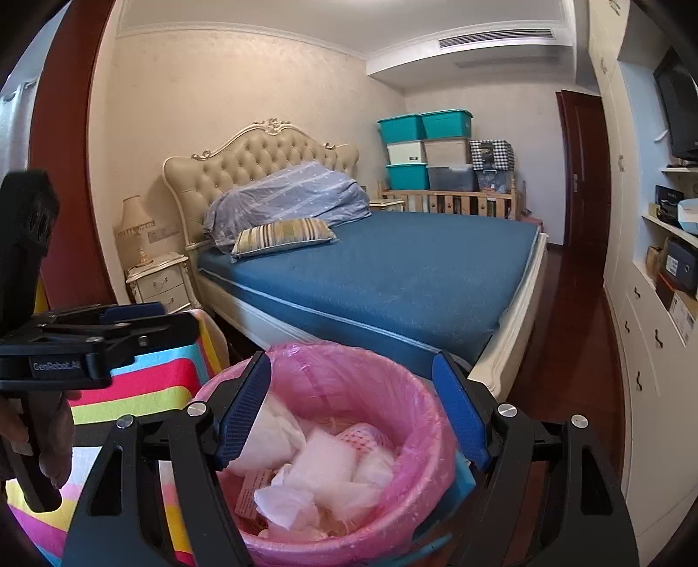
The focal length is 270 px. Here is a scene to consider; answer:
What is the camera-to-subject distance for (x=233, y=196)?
158.7 centimetres

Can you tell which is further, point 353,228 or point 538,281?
point 353,228

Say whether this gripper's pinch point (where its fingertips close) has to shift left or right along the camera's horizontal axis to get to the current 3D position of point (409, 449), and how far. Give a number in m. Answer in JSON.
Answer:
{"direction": "right", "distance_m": 0.044}

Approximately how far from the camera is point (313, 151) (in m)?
2.41

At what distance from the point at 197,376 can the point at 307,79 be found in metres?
3.10

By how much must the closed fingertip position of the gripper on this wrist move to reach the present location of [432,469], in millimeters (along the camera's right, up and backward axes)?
(52, -82, -13)

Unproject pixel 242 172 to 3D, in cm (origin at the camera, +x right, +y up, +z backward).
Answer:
(-89.7, 95.8, -194.3)

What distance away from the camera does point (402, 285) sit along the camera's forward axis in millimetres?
806

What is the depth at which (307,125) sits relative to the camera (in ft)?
7.87

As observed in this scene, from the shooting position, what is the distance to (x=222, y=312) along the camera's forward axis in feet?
5.30

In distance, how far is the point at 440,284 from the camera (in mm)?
783

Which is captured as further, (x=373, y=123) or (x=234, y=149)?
(x=373, y=123)

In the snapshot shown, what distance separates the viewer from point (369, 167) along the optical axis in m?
3.14

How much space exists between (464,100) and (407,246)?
3.28 metres

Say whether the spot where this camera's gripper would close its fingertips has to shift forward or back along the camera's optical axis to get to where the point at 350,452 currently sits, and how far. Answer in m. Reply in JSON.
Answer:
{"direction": "forward", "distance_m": 0.099}

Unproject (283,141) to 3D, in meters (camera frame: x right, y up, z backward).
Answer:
(-0.619, 1.354, -2.151)

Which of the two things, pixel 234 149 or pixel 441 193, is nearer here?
pixel 234 149

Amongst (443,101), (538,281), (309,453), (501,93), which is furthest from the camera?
(443,101)

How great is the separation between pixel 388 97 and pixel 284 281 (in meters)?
3.63

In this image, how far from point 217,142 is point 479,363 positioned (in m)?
2.34

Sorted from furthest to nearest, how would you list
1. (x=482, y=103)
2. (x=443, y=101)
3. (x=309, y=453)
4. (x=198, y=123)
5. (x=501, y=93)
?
(x=443, y=101) > (x=482, y=103) > (x=501, y=93) > (x=198, y=123) > (x=309, y=453)

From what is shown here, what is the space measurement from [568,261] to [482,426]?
349.6 centimetres

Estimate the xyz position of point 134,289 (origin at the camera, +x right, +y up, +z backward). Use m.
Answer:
(-1.375, 0.000, -1.302)

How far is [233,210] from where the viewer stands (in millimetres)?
1579

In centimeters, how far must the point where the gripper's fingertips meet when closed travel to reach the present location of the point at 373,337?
60.7

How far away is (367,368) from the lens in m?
0.28

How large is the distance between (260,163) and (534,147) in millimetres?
3276
